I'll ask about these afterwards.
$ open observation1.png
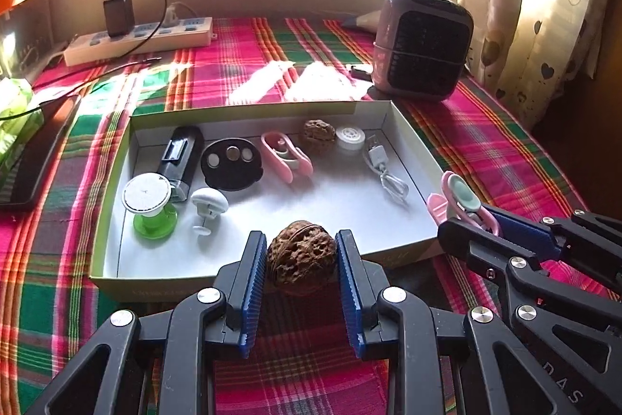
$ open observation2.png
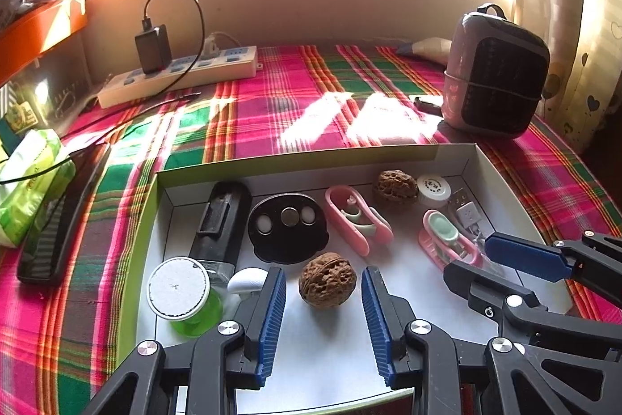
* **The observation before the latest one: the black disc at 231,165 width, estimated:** 1.8 in
